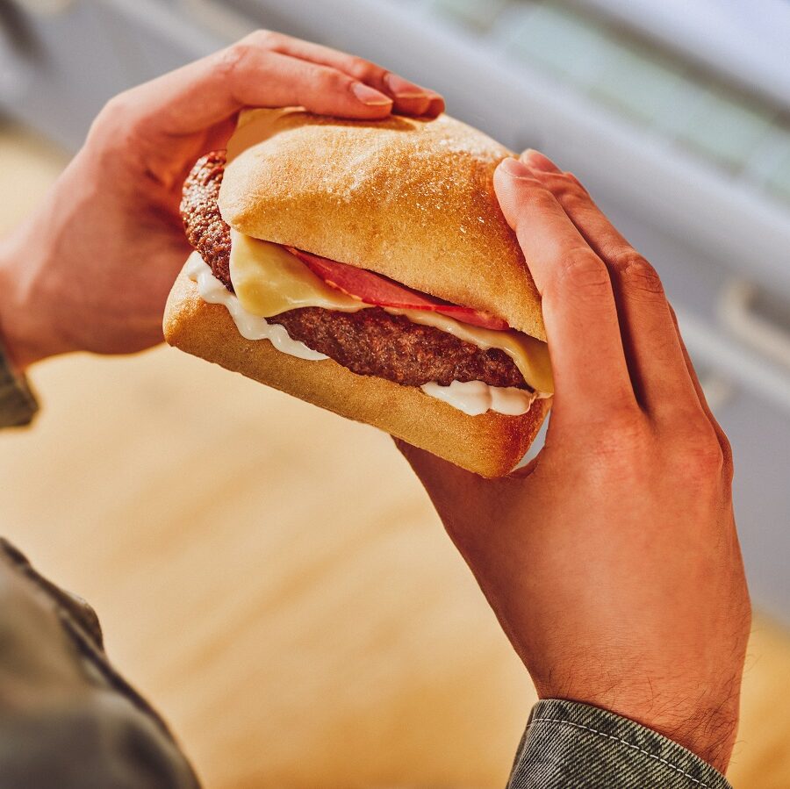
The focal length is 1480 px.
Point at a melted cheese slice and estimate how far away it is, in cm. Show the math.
Location: (301, 287)
Edge pixels: (230, 263), (549, 363)
Span in pixels = √((549 − 230)² + (363 − 263)²) = 334 px
True span ≈ 9.4 cm
Distance = focal length × true span ÷ span in pixels = 1480 × 9.4 ÷ 334 = 41.7 cm
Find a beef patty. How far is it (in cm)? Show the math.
Location: (347, 330)
Edge pixels: (181, 211), (528, 388)
Span in pixels = √((528 − 181)² + (388 − 211)²) = 390 px
True span ≈ 11.1 cm
Distance = focal length × true span ÷ span in pixels = 1480 × 11.1 ÷ 390 = 42.1 cm
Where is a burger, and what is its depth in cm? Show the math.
Location: (367, 279)
Edge pixels: (198, 161), (546, 408)
Span in pixels = √((546 − 198)² + (408 − 161)²) = 427 px
True span ≈ 12.1 cm
Distance = focal length × true span ÷ span in pixels = 1480 × 12.1 ÷ 427 = 41.9 cm
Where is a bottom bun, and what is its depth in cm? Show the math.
Location: (353, 389)
Edge pixels: (166, 318), (521, 455)
Span in pixels = √((521 − 166)² + (455 − 318)²) = 381 px
True span ≈ 11.1 cm
Distance = focal length × true span ÷ span in pixels = 1480 × 11.1 ÷ 381 = 43.1 cm
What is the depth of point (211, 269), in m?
0.43
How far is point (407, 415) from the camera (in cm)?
43.0
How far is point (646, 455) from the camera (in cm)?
38.0
